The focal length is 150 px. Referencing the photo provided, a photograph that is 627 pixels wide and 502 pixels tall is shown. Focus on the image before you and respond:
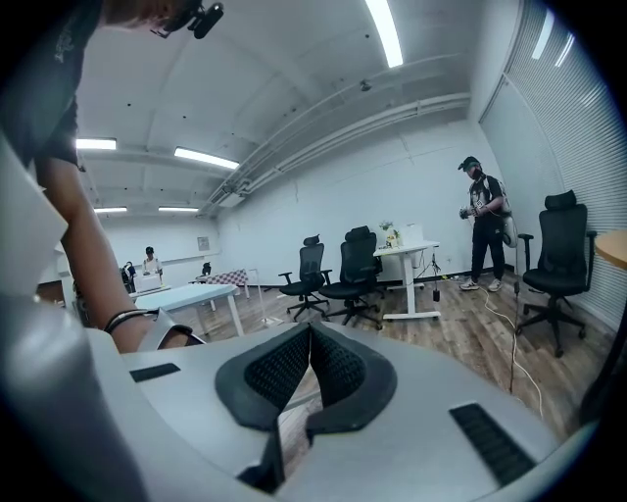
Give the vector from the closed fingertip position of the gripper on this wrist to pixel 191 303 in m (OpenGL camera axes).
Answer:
(-0.855, -0.339, -0.749)

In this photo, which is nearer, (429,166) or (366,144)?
(429,166)

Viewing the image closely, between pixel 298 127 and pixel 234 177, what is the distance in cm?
215.1

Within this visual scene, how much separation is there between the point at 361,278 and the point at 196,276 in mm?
5659

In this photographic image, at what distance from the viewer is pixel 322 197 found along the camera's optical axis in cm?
293.5

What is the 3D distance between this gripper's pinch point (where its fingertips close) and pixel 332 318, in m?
1.86

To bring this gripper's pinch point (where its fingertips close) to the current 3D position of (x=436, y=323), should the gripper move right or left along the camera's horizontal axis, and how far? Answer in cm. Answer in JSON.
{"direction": "right", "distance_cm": 118.1}

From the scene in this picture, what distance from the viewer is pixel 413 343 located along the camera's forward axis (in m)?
0.94

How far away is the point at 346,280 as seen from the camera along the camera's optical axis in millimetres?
1786

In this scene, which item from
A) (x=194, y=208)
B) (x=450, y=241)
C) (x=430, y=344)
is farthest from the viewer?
(x=194, y=208)

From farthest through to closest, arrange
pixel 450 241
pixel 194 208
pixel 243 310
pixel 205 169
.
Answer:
pixel 194 208 > pixel 205 169 > pixel 243 310 > pixel 450 241

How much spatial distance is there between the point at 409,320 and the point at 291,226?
290.2cm

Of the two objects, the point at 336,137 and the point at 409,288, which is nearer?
the point at 409,288

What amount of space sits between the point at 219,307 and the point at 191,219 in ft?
12.49

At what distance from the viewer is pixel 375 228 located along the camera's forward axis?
2460mm

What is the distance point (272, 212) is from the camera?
12.206 feet

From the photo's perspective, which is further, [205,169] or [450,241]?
[205,169]

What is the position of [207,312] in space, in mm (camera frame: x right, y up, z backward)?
(-2232, -1354, -2637)

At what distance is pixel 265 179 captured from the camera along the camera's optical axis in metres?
3.18

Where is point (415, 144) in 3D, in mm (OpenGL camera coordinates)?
(1757, 1762, -1884)

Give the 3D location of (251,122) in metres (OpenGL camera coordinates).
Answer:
(-1.196, 2.513, -2.278)

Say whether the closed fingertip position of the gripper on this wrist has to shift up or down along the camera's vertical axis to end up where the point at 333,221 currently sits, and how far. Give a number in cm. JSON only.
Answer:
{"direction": "up", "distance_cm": 60.2}

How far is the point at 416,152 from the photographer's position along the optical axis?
1.90m

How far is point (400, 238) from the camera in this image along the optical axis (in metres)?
1.53

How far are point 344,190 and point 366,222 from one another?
0.74m

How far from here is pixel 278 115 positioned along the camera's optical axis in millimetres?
2317

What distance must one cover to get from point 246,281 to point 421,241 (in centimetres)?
349.9
